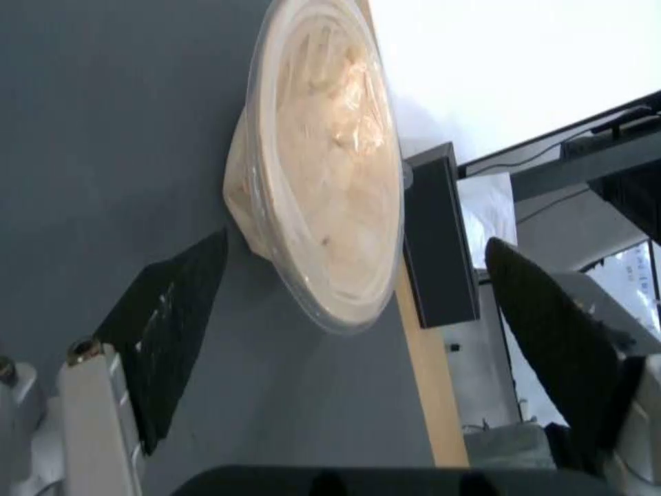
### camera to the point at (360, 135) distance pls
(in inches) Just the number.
11.0

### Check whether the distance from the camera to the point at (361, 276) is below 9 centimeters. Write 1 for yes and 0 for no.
0

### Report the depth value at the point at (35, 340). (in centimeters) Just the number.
10.9

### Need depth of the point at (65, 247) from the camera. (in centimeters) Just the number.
12.1

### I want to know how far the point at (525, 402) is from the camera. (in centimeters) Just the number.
244.7

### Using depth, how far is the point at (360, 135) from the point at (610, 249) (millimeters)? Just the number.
1406

